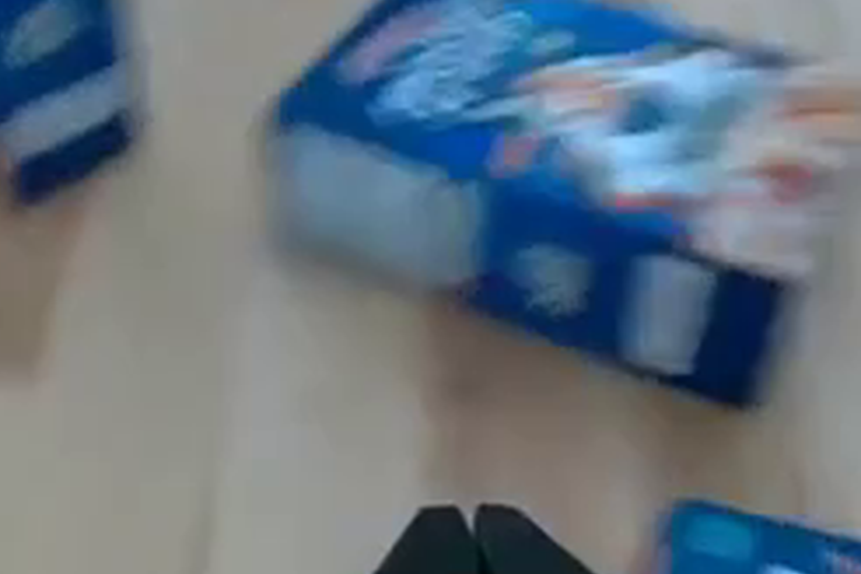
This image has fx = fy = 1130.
how wide would u say the box located at (572, 162) is
In centimeters, please. Digits only.
8.0
Estimate the distance from the camera to the box located at (572, 162). In centimeters, please. Digits only.
23.7
Report the longest visible dimension of the box located at (572, 162). In centimeters, please. Digits only.
12.0
